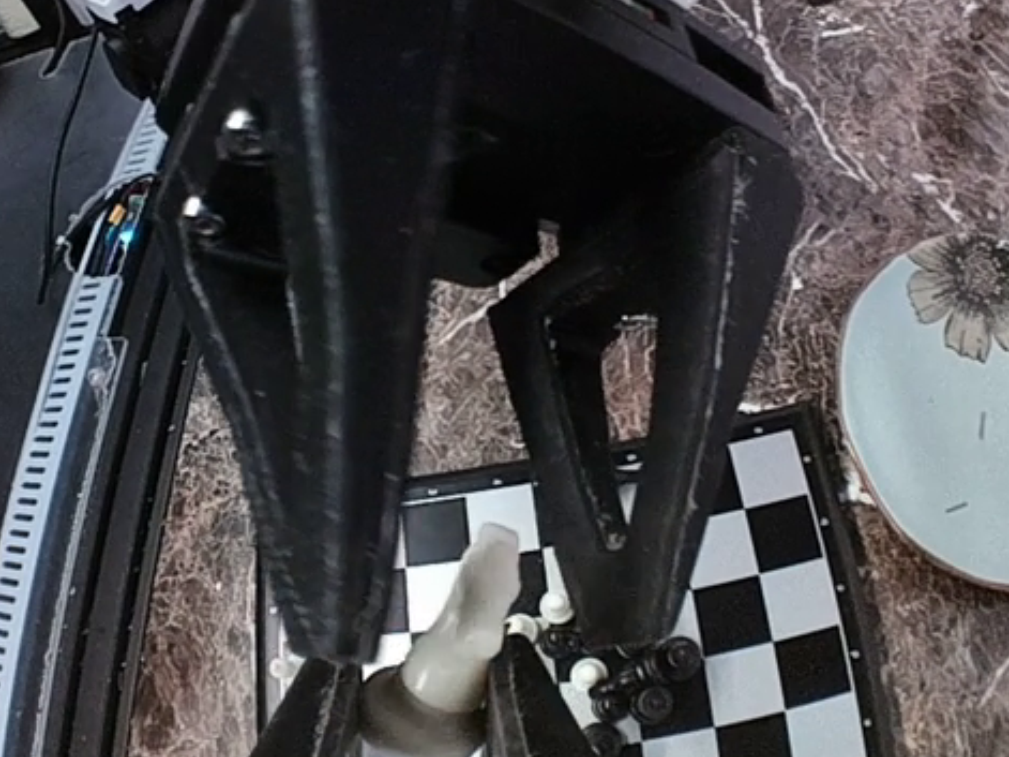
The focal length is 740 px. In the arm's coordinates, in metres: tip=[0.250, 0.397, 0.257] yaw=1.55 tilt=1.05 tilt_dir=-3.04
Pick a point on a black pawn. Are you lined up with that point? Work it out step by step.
Black pawn: at (650, 708)
Going straight down, the gripper lands at: (422, 666)
Gap right in the image ≈ 0.048 m
Gap up in the image ≈ -0.006 m
Image right, in the arm's axes = (cos(yaw), sin(yaw)) = (cos(1.55), sin(1.55)) = (0.021, 1.000)
Image up, in the arm's axes = (-sin(yaw), cos(yaw)) = (-1.000, 0.021)
Move = gap right * image right + gap up * image up = 0.048 * (0.021, 1.000) + (-0.006) * (-1.000, 0.021) = (0.007, 0.048) m
Goal = tip + move = (0.250, 0.397) + (0.007, 0.048) = (0.257, 0.445) m
Distance to move = sqrt(0.007^2 + 0.048^2) = 0.049 m
Lined up (within 0.02 m)? 0.049 >= 0.02, so no
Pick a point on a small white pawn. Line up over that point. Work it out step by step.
Small white pawn: at (590, 672)
Going straight down, the gripper lands at: (422, 666)
Gap right in the image ≈ 0.025 m
Gap up in the image ≈ 0.013 m
Image right, in the arm's axes = (cos(yaw), sin(yaw)) = (cos(1.55), sin(1.55)) = (0.021, 1.000)
Image up, in the arm's axes = (-sin(yaw), cos(yaw)) = (-1.000, 0.021)
Move = gap right * image right + gap up * image up = 0.025 * (0.021, 1.000) + 0.013 * (-1.000, 0.021) = (-0.012, 0.025) m
Goal = tip + move = (0.250, 0.397) + (-0.012, 0.025) = (0.238, 0.422) m
Distance to move = sqrt((-0.012)^2 + 0.025^2) = 0.028 m
Already lined up (within 0.02 m)? 0.028 >= 0.02, so no
